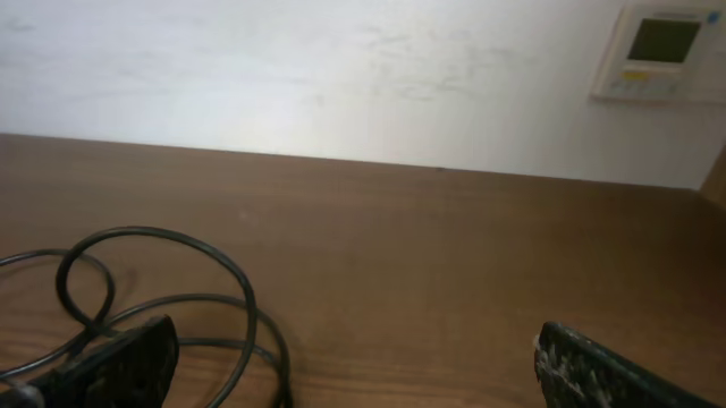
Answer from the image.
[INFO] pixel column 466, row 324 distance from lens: 33 cm
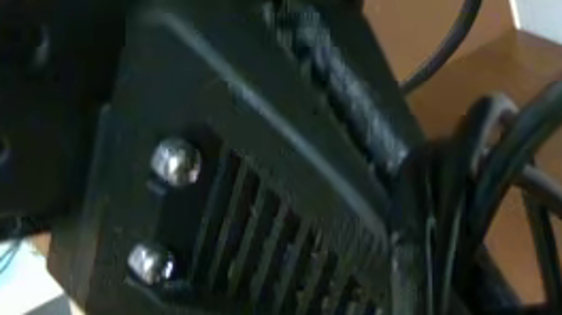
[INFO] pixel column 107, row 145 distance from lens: 13 cm
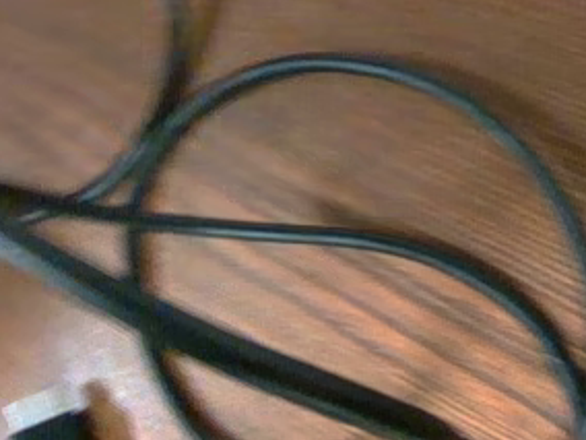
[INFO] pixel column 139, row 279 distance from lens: 23 cm
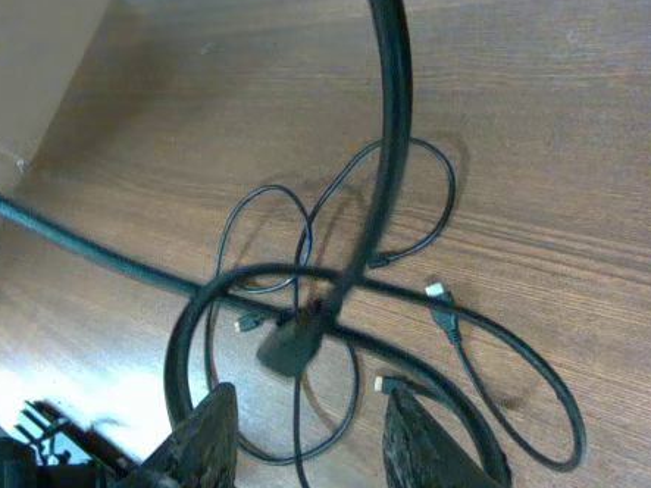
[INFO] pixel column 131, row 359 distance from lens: 58 cm
